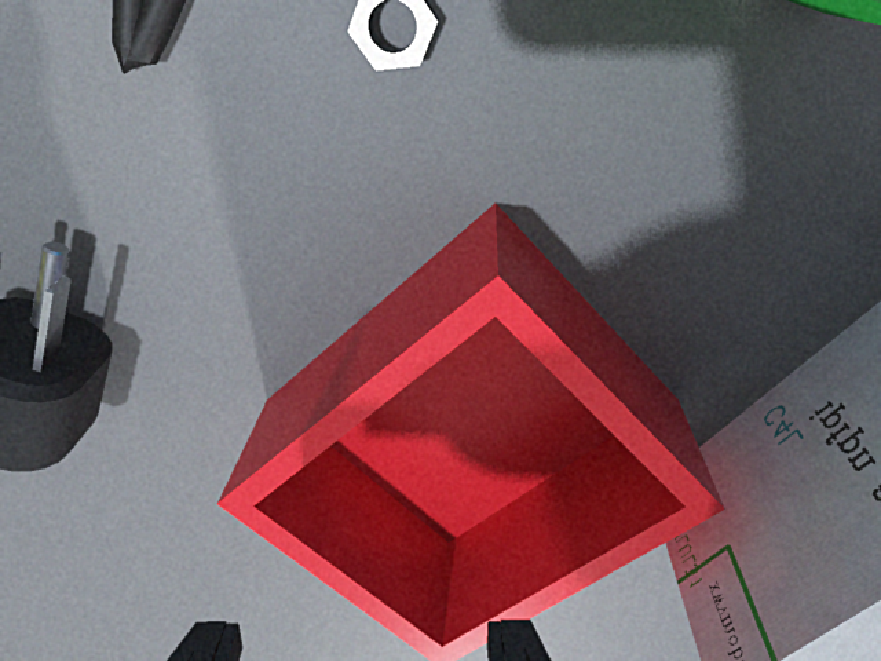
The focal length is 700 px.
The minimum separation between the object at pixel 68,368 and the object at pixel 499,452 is 3.3 centimetres.
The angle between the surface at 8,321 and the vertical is 0°.
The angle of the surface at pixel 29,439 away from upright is 61°.
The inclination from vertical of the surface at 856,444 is 0°.
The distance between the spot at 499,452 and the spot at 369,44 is 9.0 centimetres.
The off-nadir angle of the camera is 29°.
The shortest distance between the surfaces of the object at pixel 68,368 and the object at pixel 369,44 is 6.8 centimetres.
